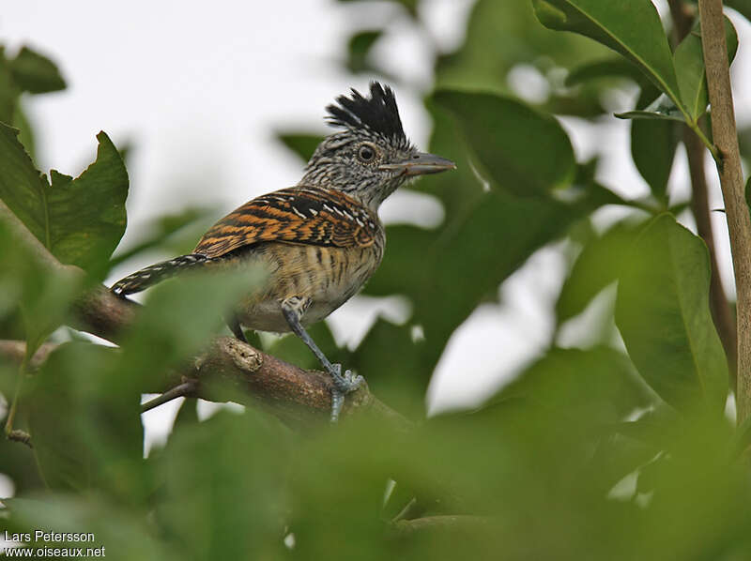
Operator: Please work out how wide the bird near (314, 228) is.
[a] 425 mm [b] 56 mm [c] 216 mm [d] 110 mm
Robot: b
